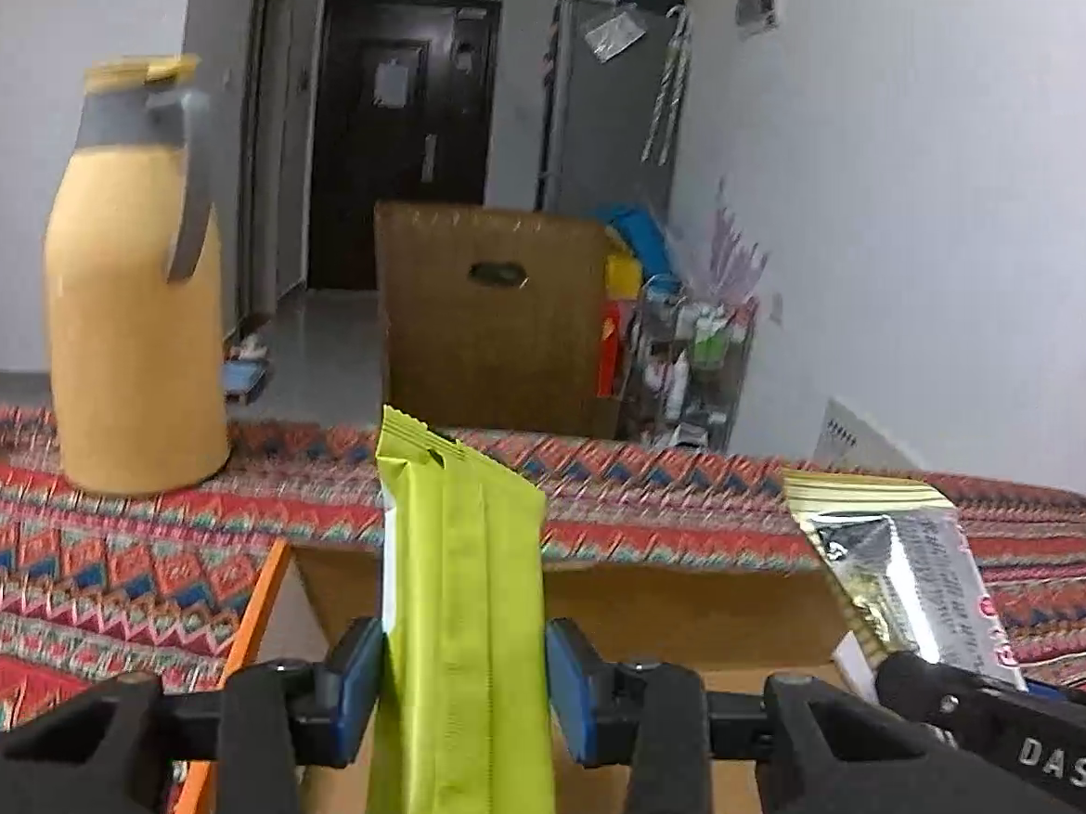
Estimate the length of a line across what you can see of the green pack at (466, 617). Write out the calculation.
Physical span ≈ 3.7 cm
Endpoints: (382, 615), (546, 619)
Apparent span = √((546 - 382)² + (619 - 615)²) = 164 px
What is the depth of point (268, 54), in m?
3.221
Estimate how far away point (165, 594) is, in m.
0.372
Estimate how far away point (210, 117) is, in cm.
37.3
